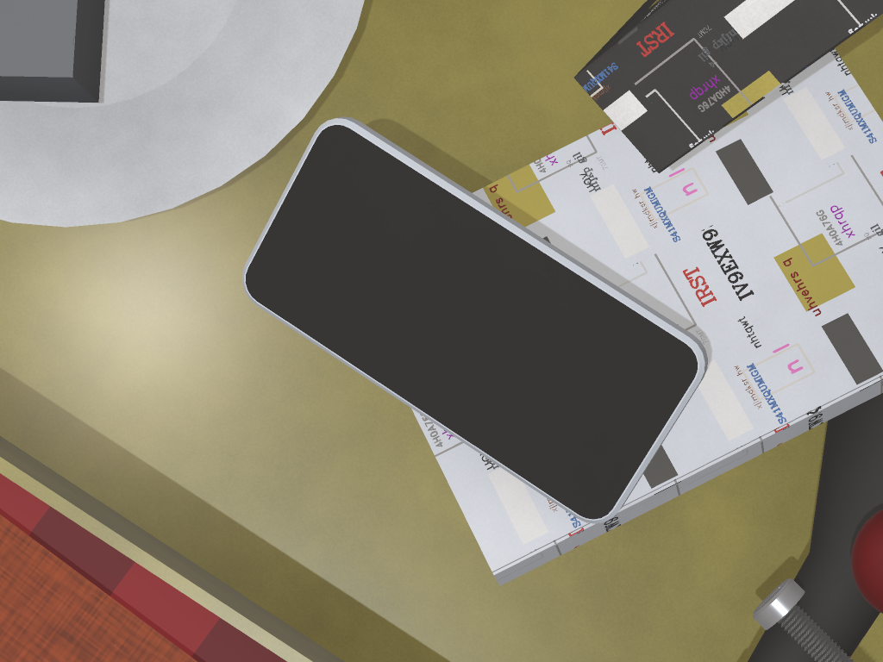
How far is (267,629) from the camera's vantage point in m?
0.678

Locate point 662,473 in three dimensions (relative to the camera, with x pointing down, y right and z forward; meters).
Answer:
(0.048, 0.074, 0.710)

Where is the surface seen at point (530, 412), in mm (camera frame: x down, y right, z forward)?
(27, 29, 700)

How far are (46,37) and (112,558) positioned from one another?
193 mm

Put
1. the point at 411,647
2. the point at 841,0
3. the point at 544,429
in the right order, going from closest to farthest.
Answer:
the point at 841,0
the point at 544,429
the point at 411,647

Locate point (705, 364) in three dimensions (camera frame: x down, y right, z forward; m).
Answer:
(0.011, 0.085, 0.682)

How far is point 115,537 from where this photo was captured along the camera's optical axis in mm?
669

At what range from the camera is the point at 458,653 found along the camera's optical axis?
782 mm

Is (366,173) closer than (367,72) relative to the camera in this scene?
Yes

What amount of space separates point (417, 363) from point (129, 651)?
1.020 metres

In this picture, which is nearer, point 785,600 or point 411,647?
point 785,600

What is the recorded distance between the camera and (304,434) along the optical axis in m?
0.791

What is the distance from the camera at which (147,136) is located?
2.603ft

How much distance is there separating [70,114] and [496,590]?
24.0cm

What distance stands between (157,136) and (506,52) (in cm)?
13.6

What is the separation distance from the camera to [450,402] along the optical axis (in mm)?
709

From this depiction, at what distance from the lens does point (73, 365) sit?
793 mm

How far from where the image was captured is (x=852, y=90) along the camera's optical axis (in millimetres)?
752

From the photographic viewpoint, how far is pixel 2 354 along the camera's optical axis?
79.3 cm

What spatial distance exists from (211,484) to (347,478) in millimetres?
51

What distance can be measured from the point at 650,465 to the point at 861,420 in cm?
8.0

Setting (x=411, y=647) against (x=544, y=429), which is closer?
(x=544, y=429)

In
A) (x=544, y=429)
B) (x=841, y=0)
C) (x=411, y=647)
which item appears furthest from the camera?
(x=411, y=647)
